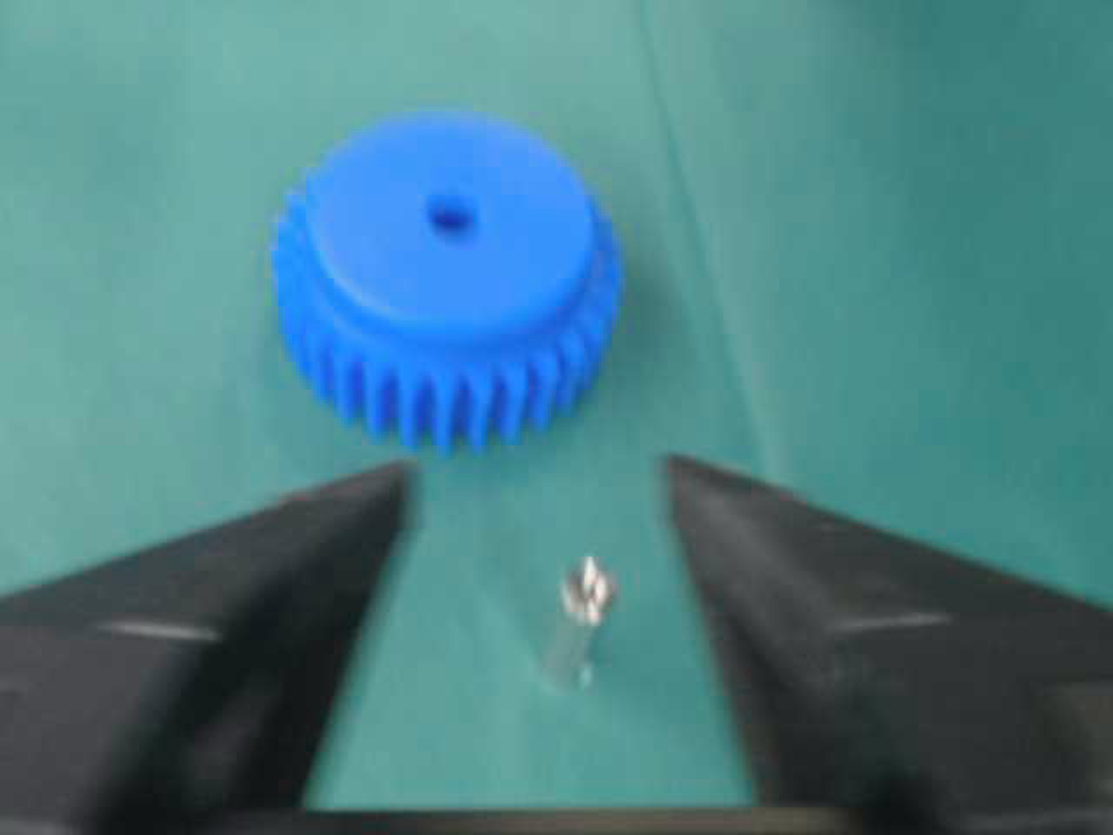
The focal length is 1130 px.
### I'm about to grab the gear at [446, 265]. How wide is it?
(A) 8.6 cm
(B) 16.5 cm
(A) 8.6 cm

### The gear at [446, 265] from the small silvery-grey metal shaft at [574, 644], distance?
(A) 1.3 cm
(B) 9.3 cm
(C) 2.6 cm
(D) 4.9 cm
(B) 9.3 cm

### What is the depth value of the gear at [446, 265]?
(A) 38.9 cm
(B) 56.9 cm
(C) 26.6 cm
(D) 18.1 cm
(C) 26.6 cm

